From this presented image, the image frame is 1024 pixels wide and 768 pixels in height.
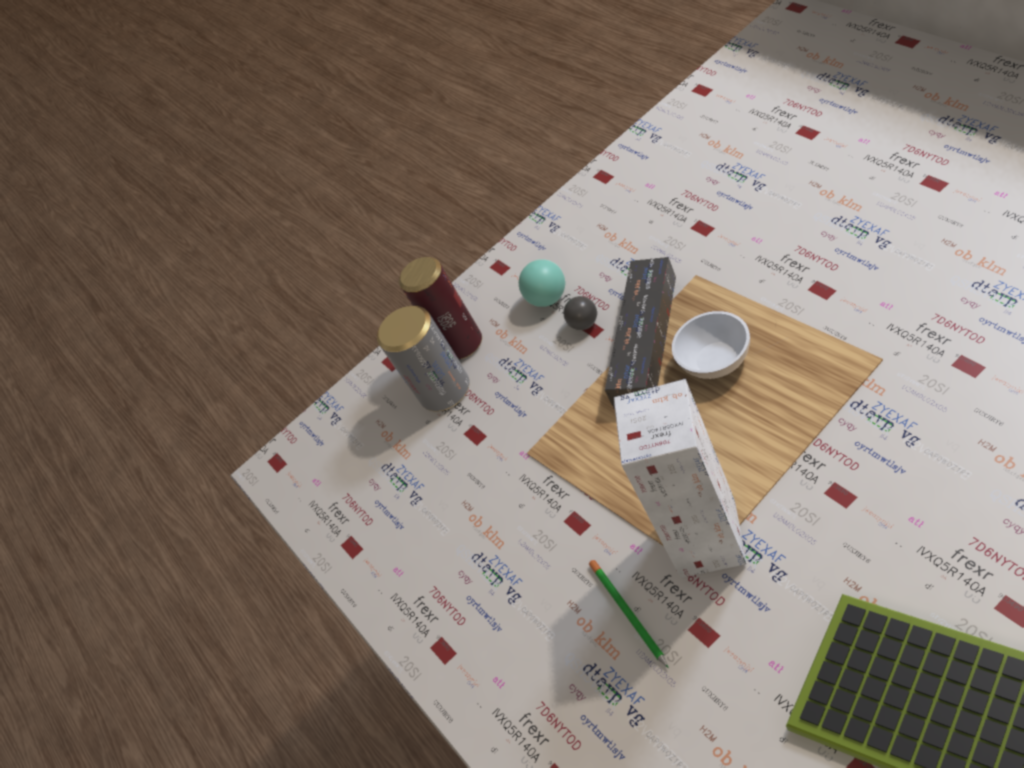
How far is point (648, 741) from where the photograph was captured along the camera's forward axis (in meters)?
0.986

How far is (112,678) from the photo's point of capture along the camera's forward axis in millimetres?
2204

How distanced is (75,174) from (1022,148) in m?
3.021

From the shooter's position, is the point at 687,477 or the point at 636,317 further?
the point at 636,317

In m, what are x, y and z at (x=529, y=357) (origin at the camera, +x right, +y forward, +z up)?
(0.021, 1.323, 0.031)

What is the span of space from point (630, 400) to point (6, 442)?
7.520 feet

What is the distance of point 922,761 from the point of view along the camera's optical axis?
0.878 m

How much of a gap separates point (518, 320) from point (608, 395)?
20.9 centimetres

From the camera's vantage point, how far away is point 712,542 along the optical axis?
3.352 feet

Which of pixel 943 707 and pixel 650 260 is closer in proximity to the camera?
pixel 943 707

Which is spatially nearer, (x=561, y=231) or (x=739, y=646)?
(x=739, y=646)

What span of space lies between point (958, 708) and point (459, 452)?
59.0cm

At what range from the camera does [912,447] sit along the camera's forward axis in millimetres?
1067

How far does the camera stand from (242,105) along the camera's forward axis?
134.12 inches

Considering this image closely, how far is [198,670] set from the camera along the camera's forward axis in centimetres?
213.8

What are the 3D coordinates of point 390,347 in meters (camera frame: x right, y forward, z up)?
(-0.134, 1.239, 0.040)

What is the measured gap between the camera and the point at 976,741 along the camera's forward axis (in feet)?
2.872
